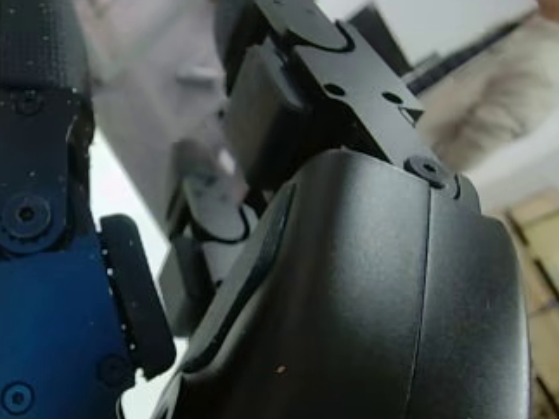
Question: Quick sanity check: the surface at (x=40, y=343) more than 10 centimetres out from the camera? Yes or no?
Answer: no

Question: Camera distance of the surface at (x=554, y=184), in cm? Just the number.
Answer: 290.5

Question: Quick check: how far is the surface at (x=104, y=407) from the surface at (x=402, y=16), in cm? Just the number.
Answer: 329.4

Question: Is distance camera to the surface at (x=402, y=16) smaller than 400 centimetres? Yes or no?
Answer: yes

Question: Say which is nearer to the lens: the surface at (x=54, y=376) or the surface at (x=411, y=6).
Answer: surface at (x=54, y=376)

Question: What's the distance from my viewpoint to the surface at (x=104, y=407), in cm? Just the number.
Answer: 6.5

